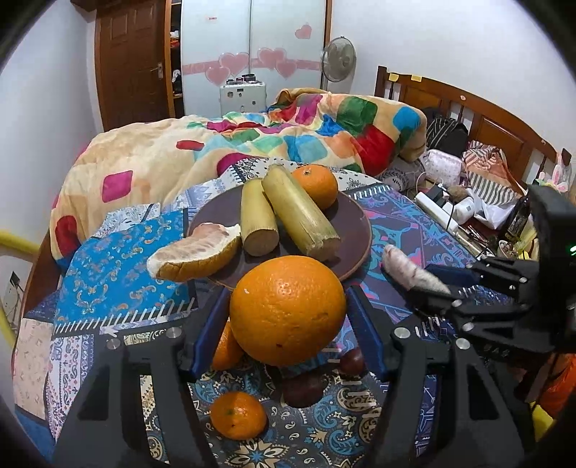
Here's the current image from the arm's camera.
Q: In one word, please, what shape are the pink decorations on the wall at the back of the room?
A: Hearts
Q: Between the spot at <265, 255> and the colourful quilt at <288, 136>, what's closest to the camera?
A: The spot at <265, 255>.
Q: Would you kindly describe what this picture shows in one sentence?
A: Black robotic grippers are handling food items on a bed with patterned covers, where a dark plate, orange fruits and long yellowish-green pieces can be seen, with a wooden door and a fan in the background.
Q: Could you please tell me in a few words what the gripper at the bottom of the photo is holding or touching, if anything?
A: A large round orange fruit
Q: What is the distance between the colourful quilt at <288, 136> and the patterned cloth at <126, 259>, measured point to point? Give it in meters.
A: Around 0.519 m.
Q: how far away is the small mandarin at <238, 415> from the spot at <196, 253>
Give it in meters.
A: Around 0.117 m.
